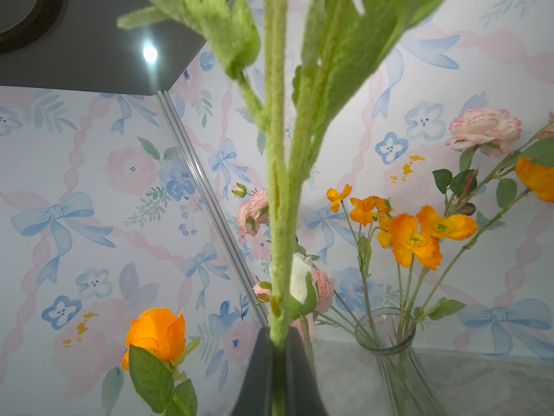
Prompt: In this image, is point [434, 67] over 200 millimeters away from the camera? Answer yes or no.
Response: yes

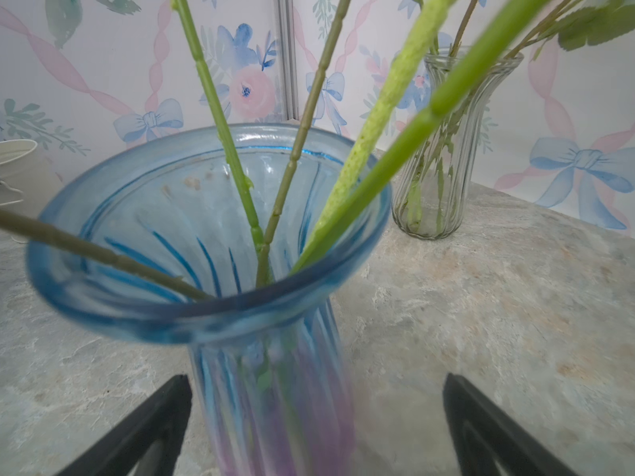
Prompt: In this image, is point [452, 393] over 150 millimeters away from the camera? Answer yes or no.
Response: no

